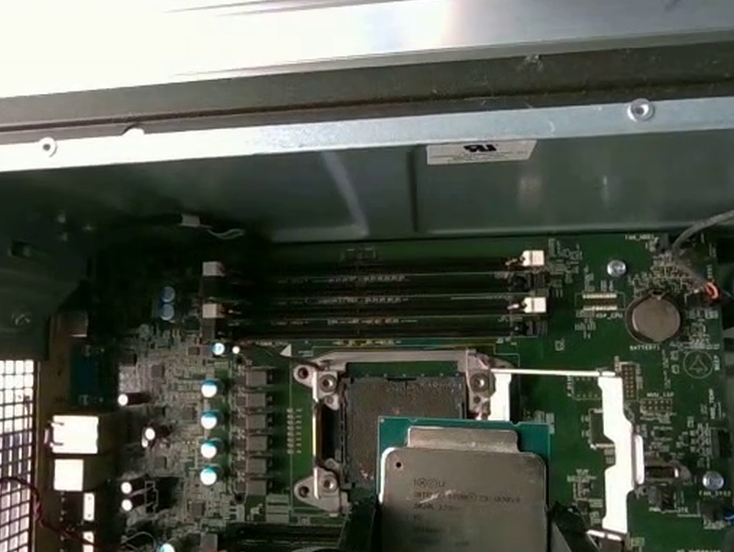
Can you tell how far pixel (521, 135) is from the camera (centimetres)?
12.8 cm
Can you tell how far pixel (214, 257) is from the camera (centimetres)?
28.2 cm
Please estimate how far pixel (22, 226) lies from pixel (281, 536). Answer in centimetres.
17.5 cm
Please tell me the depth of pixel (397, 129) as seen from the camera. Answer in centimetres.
13.0 cm
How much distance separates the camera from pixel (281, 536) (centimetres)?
26.3 cm
